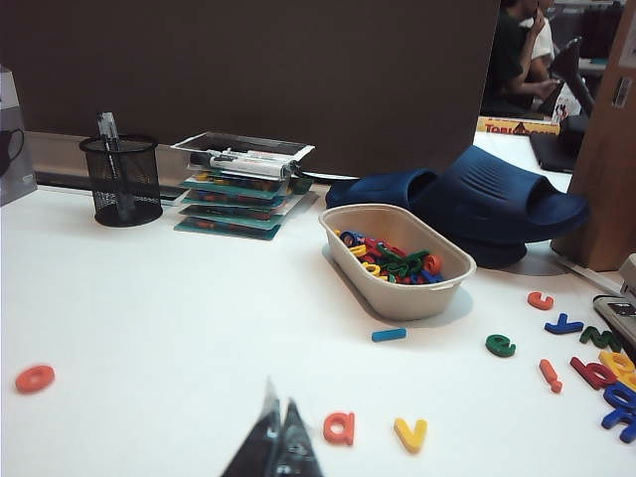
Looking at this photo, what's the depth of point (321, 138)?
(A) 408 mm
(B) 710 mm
B
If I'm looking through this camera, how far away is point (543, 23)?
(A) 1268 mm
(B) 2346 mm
B
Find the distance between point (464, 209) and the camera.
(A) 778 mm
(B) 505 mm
B
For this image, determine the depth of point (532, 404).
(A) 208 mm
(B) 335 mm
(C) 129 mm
B
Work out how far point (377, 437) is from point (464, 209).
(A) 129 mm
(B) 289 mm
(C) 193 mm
B
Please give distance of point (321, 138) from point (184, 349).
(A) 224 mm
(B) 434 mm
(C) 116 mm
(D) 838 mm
B
